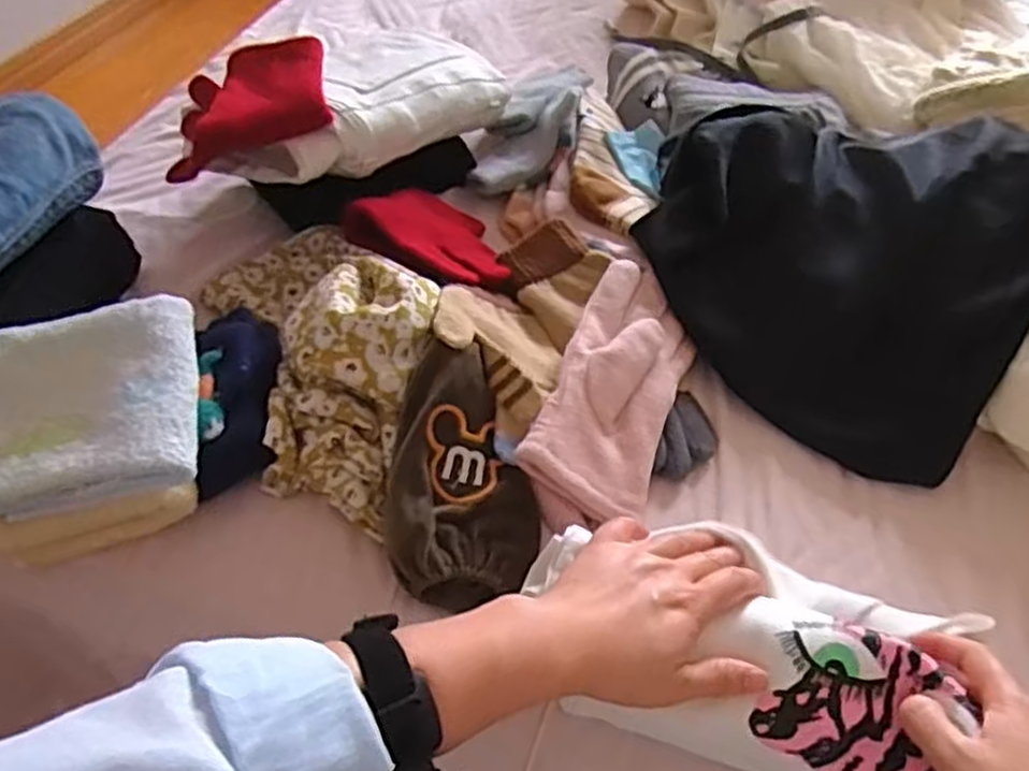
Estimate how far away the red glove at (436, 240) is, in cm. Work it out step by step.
Endpoints: (349, 203), (509, 278)
Actual size: about 14.0 cm
Size in the image = sqrt((509 - 349)^2 + (278 - 203)^2) = 177 px
Focal length: about 800 px
Distance = focal length * actual size / size in the image = 800 * 14.0 / 177 = 63.3 cm
